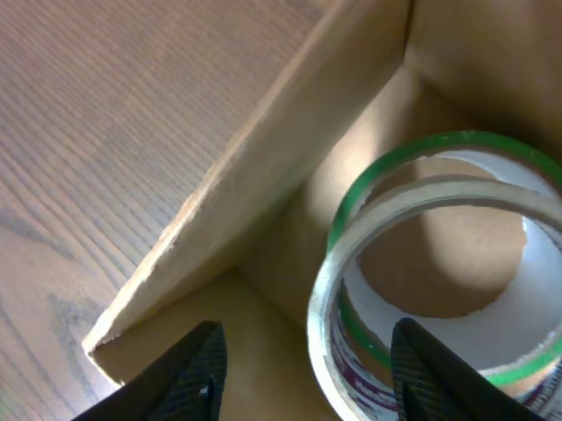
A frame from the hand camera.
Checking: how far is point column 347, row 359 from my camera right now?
Approximately 11.6 cm.

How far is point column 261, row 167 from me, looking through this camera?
It's 11.4 cm away.

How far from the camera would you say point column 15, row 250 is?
I'd say 23.9 cm.

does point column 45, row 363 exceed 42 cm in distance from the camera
No.

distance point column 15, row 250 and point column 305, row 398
Around 19.7 cm, point to point.

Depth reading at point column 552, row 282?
Somewhere near 13.1 cm.

